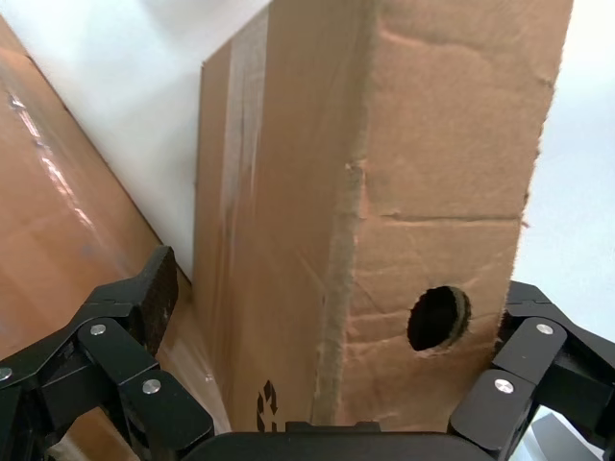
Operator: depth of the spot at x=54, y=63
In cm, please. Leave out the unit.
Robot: 24.9
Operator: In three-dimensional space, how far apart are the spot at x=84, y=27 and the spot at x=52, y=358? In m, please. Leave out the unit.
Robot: 0.230
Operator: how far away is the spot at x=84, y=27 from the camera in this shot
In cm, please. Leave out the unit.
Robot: 24.6
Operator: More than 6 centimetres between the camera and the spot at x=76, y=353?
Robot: Yep.
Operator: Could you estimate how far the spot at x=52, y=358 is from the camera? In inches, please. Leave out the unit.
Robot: 3.7
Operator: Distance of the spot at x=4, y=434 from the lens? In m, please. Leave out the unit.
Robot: 0.072
